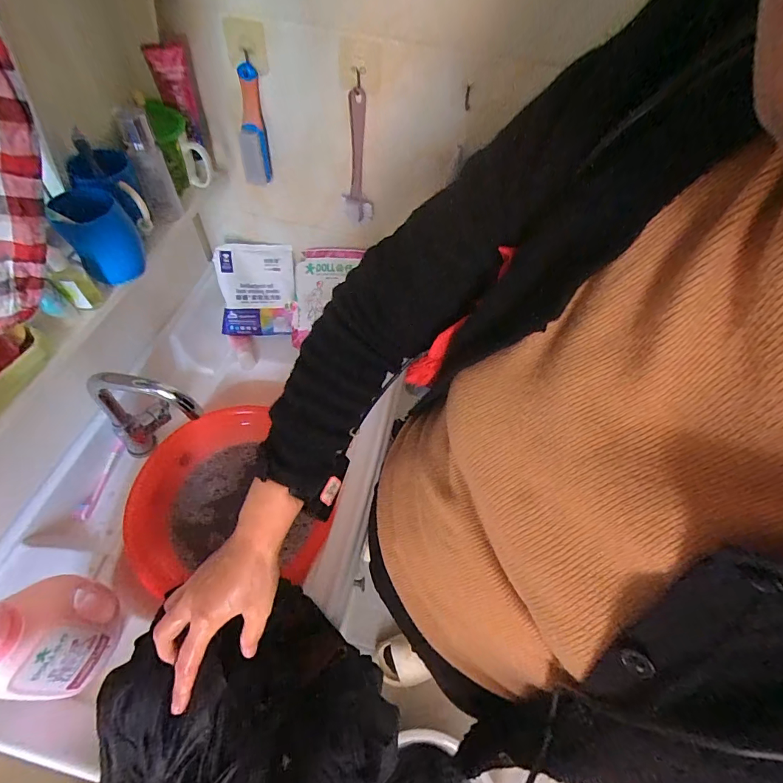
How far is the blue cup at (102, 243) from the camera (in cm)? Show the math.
Edges: (65, 191), (134, 279)
True span ≈ 13.5 cm
Apparent span = sqrt((134 - 65)^2 + (279 - 191)^2) = 112 px
Focal length ≈ 410 px
Depth = focal length * true span / apparent span = 410 * 13.5 / 112 = 49.4 cm
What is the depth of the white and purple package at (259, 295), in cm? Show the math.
Edges: (254, 243), (254, 336)
True span ≈ 19.0 cm
Apparent span = 336 - 243 = 93 px
Depth = focal length * true span / apparent span = 410 * 19.0 / 93 = 83.8 cm
